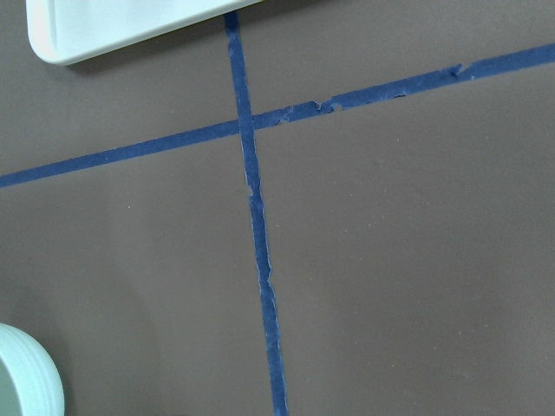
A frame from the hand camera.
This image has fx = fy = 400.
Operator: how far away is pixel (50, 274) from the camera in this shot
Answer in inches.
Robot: The camera is 12.4in from pixel (50, 274).
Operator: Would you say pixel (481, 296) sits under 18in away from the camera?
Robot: Yes
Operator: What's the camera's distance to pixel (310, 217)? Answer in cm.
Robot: About 25.1cm.
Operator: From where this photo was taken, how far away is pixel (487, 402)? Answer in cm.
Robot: Maybe 21.6cm.
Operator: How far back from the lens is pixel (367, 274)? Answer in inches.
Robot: Maybe 9.4in.
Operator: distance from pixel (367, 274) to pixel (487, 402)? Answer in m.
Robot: I get 0.092m.
